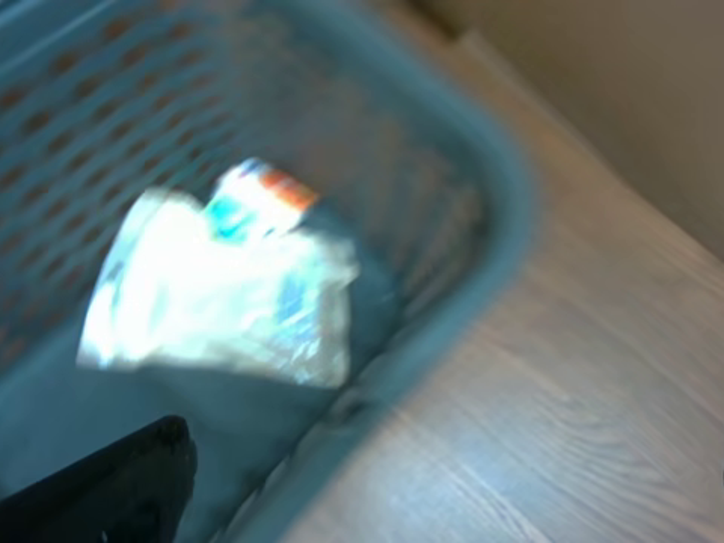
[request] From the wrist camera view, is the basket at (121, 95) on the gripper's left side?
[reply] Yes
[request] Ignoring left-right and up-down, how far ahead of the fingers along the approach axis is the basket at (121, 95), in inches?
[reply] Around 11.3 inches
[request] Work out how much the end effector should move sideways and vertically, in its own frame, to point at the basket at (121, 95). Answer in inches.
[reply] Left: 8.6 inches and up: 1.4 inches
